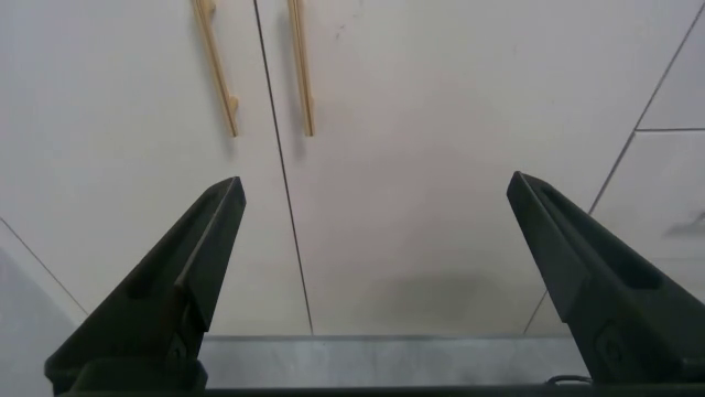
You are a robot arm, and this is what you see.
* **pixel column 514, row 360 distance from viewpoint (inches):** 30
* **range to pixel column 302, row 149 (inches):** 16
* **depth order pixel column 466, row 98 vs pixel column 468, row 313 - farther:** pixel column 468, row 313
